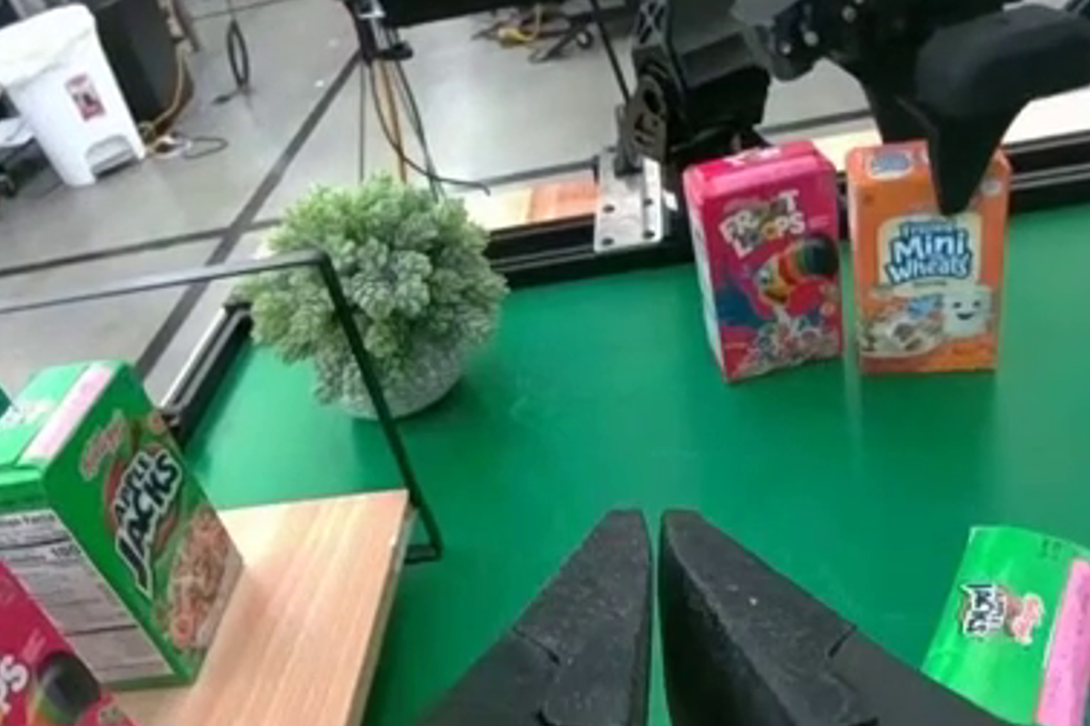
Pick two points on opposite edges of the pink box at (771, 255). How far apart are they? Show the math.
Actual span: about 12.5 cm
Edges: (754, 152), (790, 365)
Span in pixels = sqrt((790 - 754)^2 + (365 - 152)^2) = 216 px
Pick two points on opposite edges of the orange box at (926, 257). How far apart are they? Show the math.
Actual span: about 7.3 cm
Edges: (854, 257), (1002, 257)
Span in pixels = 1002 - 854 = 148 px
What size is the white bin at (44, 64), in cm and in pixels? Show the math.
Actual span: about 61.2 cm
Edges: (25, 22), (90, 182)
Span in pixels = sqrt((90 - 25)^2 + (182 - 22)^2) = 173 px
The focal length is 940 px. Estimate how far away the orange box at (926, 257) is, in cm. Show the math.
Distance = focal length * actual span / span in pixels = 940 * 7.3 / 148 = 46.4 cm
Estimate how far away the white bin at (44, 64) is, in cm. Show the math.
Distance = focal length * actual span / span in pixels = 940 * 61.2 / 173 = 332.5 cm
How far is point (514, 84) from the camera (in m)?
3.551
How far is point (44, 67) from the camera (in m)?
3.366
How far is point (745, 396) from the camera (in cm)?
53.7
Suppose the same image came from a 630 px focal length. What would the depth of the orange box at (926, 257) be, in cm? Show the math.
Distance = focal length * actual span / span in pixels = 630 * 7.3 / 148 = 31.1 cm
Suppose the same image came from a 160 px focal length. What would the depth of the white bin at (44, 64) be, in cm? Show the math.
Distance = focal length * actual span / span in pixels = 160 * 61.2 / 173 = 56.6 cm
